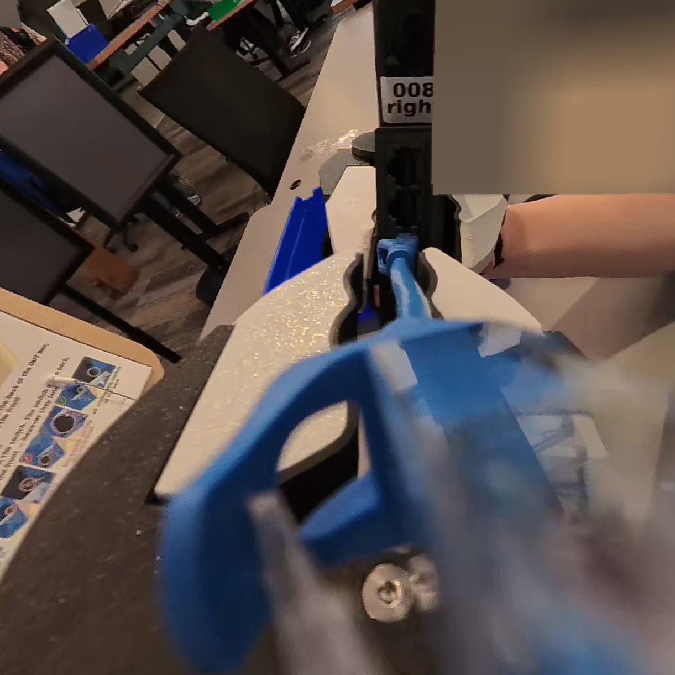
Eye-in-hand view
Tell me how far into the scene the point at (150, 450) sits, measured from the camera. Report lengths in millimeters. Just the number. 76
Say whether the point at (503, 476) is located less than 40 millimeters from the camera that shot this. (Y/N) N.
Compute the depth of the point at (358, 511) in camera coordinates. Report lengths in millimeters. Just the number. 68
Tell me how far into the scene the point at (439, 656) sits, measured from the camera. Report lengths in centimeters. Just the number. 4.8
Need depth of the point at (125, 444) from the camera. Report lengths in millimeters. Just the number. 77
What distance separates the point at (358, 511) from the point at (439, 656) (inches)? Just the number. 0.9
